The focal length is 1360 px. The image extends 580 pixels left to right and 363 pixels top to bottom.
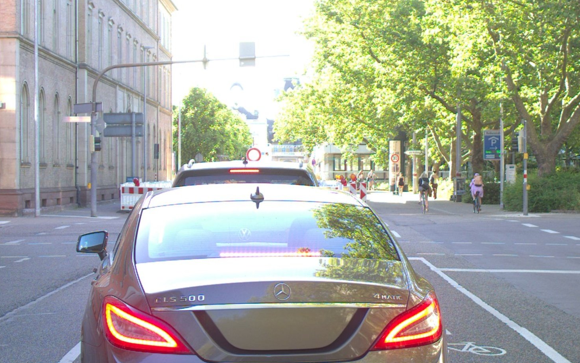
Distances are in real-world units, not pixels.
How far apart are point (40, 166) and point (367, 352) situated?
4179 centimetres

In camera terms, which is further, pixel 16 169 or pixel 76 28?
pixel 76 28

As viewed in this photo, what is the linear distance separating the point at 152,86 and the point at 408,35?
1728 centimetres

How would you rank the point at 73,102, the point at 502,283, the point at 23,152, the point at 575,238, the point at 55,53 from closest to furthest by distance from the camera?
1. the point at 502,283
2. the point at 575,238
3. the point at 23,152
4. the point at 55,53
5. the point at 73,102

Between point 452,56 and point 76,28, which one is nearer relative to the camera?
point 76,28

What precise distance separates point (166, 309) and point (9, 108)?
131 feet

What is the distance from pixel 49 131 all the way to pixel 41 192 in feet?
8.71

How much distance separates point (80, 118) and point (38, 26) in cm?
357

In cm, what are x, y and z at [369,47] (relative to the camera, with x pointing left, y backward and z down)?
(-425, -7280, -713)

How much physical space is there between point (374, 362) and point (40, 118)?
42.4 meters

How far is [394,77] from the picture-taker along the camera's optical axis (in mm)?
74491

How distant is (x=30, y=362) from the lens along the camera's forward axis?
11.2 meters

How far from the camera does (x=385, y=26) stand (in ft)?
237

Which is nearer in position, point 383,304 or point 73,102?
point 383,304

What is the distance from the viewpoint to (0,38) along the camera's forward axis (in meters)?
44.9

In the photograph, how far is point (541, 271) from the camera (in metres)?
21.4

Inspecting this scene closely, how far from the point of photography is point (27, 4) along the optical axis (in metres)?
44.9

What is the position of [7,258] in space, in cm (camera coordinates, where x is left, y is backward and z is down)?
(518, -2492, 140)

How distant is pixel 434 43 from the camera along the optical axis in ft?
216

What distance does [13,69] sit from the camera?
147 feet

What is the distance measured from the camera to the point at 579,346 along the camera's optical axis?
39.4 feet

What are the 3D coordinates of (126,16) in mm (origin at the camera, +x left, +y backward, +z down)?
(7908, -66037, -7921)

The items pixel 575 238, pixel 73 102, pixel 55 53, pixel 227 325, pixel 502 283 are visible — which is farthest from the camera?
pixel 73 102
